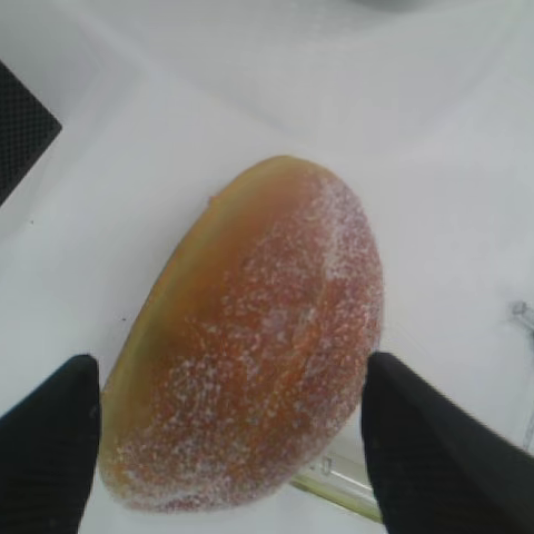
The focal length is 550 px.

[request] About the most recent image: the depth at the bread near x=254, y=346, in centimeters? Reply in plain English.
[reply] It's about 13.6 centimeters away.
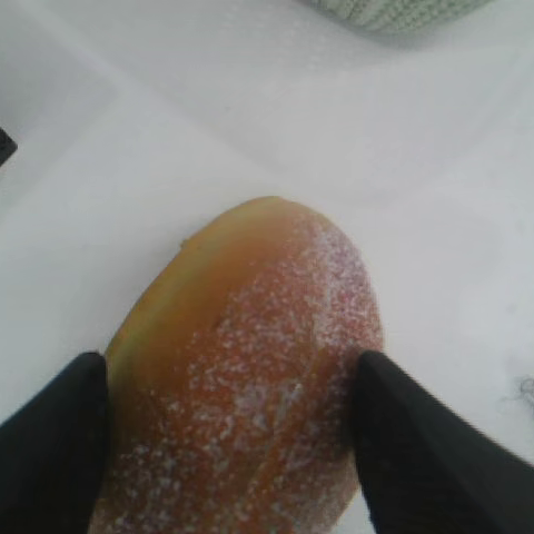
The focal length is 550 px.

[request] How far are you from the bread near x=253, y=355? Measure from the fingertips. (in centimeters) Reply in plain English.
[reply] It's 1.7 centimeters.
